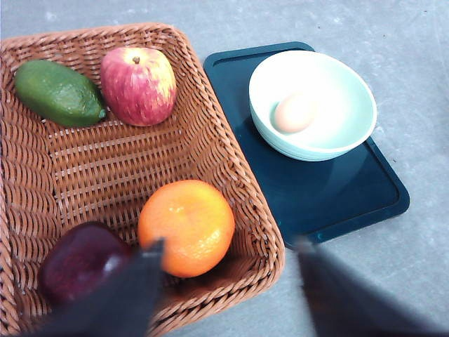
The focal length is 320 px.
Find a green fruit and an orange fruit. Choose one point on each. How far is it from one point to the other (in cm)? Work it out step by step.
Green fruit: at (61, 95), depth ≈ 29.0 cm
Orange fruit: at (187, 212), depth ≈ 23.9 cm
Gap in the image plane ≈ 15.7 cm
Depth gap = 29.0 − 23.9 = 5.1 cm
Distance = √(gap in the image plane² + depth gap²) = √(15.7² + 5.1²) = 16.5 cm
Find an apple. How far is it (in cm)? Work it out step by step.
Position in the image: (137, 76)
Edges: (138, 48), (138, 125)
Size in pixels = 125 − 48 = 77 px
Real size ≈ 7.4 cm
Depth = focal length × real size ÷ size in pixels = 320 × 7.4 ÷ 77 = 30.8 cm
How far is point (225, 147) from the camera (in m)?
0.286
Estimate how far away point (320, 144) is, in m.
0.363
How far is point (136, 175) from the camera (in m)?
0.314
